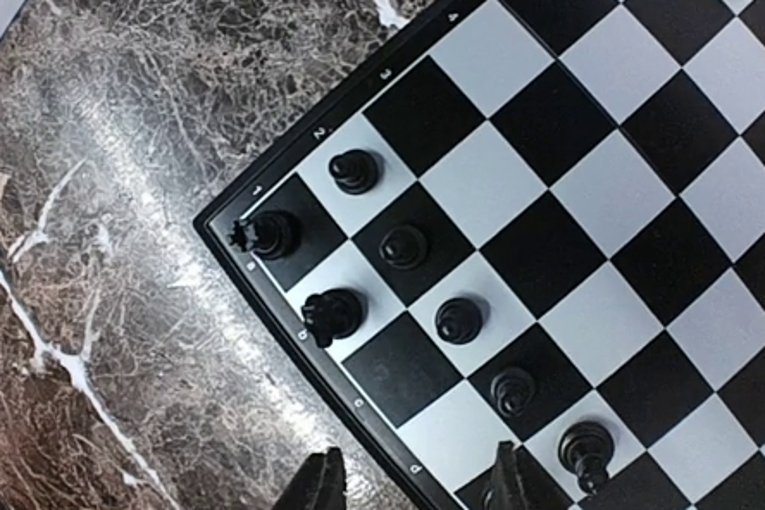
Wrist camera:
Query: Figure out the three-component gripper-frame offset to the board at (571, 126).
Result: 52 mm right, 19 mm up and 122 mm forward
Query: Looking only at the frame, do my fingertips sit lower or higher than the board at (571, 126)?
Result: lower
